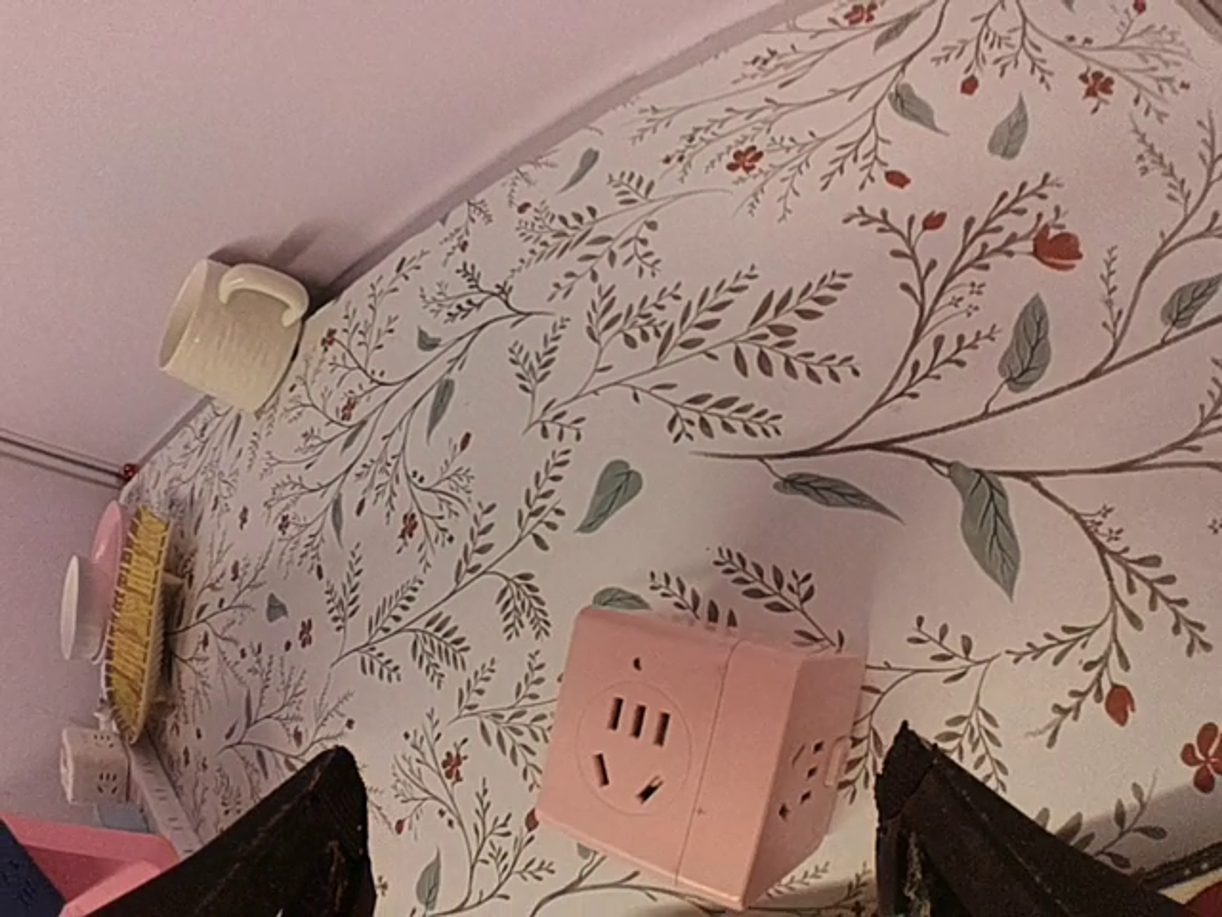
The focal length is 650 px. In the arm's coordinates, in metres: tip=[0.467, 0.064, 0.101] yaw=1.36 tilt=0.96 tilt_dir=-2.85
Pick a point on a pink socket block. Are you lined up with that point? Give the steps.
Pink socket block: pixel (697, 753)
Where the gripper would land if lowered vertically: (727, 761)
Error right in the image ≈ -0.006 m
Error up in the image ≈ 0.002 m
Image right, in the arm's axes = (cos(yaw), sin(yaw)) = (cos(1.36), sin(1.36)) = (0.209, 0.978)
Image up, in the arm's axes = (-sin(yaw), cos(yaw)) = (-0.978, 0.209)
Move = error right × image right + error up × image up = -0.006 × (0.209, 0.978) + 0.002 × (-0.978, 0.209) = (-0.003, -0.005) m
Goal = tip + move = (0.467, 0.064) + (-0.003, -0.005) = (0.464, 0.059) m
Distance to move = √((-0.003)² + (-0.005)²) = 0.006 m
Lined up (within 0.02 m)? 0.006 < 0.02, so yes
